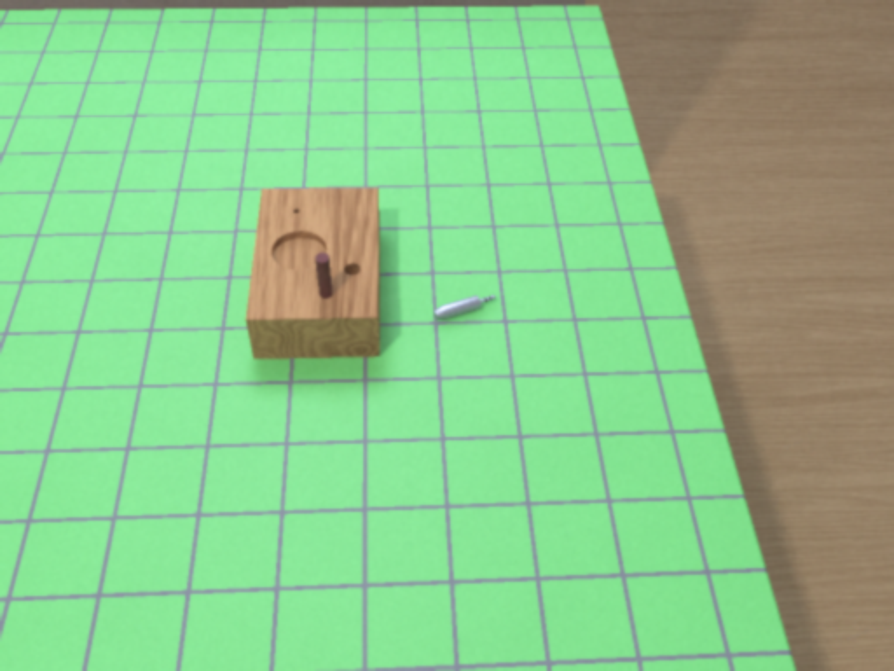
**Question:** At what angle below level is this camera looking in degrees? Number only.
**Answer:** 49

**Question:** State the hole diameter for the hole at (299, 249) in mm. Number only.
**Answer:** 39

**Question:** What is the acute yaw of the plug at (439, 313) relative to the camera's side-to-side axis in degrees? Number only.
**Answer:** 24

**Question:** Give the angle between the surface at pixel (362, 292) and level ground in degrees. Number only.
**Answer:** 0

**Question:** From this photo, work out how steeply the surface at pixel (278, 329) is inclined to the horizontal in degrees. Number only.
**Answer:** 90

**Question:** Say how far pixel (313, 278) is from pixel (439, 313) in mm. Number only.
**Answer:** 94

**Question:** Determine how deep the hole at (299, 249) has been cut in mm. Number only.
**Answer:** 7

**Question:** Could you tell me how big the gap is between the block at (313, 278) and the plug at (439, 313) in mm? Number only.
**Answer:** 39

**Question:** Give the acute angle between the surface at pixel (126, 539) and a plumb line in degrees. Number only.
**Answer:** 90

